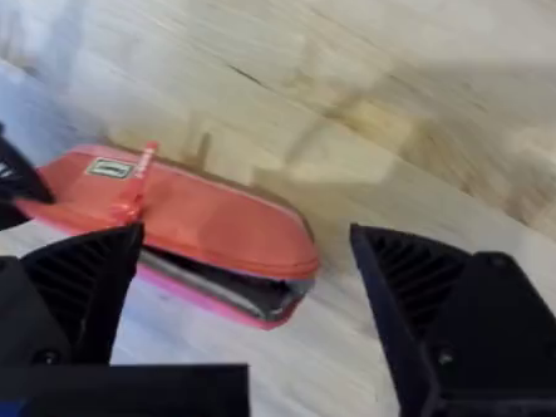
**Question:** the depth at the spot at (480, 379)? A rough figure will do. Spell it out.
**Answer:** one hundred eight millimetres

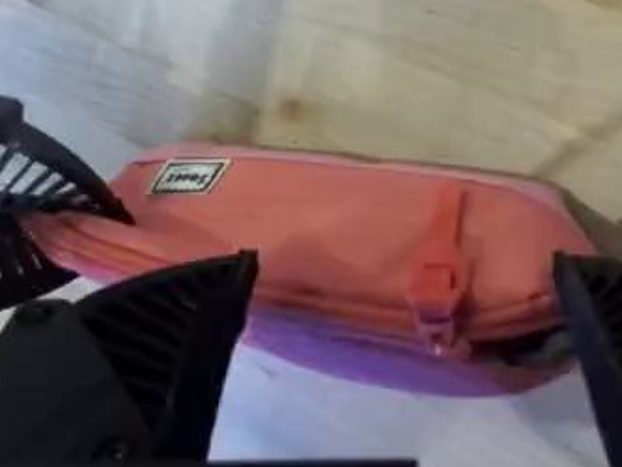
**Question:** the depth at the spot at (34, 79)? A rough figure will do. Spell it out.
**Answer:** four hundred millimetres

